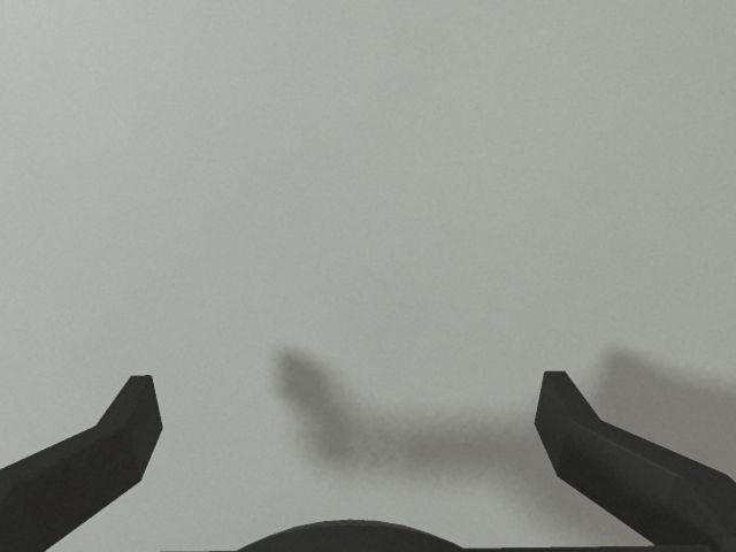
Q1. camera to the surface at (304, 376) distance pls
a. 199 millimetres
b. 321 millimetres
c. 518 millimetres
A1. a

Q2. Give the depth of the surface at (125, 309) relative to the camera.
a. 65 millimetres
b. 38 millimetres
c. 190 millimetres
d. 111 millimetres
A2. c

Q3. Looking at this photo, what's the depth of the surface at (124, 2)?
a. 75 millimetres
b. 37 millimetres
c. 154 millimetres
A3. c

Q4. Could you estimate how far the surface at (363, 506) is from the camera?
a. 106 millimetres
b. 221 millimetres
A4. b

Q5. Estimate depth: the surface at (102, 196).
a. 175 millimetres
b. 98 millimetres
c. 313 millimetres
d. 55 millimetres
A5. a

